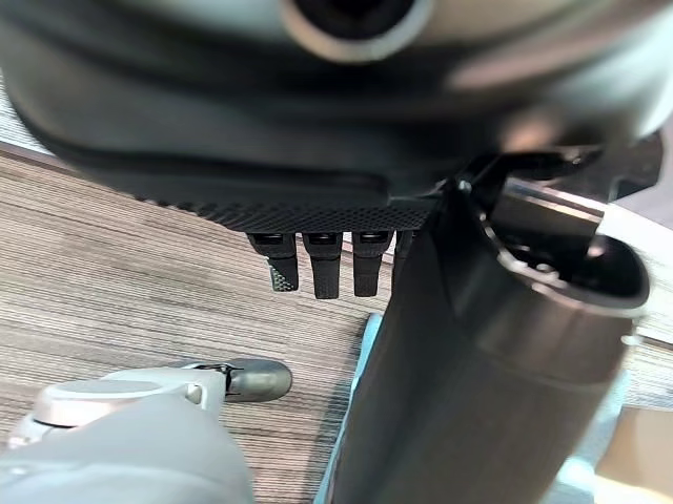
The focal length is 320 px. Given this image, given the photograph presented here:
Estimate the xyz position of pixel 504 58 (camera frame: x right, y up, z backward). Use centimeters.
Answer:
(2.0, 2.7, -4.2)

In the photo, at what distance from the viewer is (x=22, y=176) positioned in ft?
1.596

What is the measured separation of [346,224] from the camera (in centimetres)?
9.0

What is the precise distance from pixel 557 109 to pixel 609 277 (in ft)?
0.113

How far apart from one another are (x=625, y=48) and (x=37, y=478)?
0.200m

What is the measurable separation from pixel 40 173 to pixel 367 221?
649mm

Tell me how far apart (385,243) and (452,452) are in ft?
0.256

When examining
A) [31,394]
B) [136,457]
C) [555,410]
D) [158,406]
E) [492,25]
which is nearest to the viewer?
[492,25]

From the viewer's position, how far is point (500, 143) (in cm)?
5.3

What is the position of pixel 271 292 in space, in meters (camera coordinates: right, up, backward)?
(-0.144, -0.051, -0.575)

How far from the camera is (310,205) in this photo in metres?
0.069

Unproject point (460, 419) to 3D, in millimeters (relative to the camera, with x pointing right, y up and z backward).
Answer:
(22, -32, -65)

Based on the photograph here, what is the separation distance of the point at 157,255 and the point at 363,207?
55.4 centimetres

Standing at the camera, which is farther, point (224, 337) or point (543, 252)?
point (224, 337)

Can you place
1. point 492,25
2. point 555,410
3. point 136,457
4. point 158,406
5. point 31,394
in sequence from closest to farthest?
point 492,25 < point 555,410 < point 136,457 < point 158,406 < point 31,394

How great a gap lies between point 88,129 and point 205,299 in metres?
0.538

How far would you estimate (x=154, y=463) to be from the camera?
13.9cm

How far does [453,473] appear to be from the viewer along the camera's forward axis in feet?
0.232

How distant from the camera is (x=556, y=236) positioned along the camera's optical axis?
2.38 inches

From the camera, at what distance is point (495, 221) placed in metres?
0.060

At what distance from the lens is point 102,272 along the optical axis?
19.78 inches

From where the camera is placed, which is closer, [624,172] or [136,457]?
[624,172]
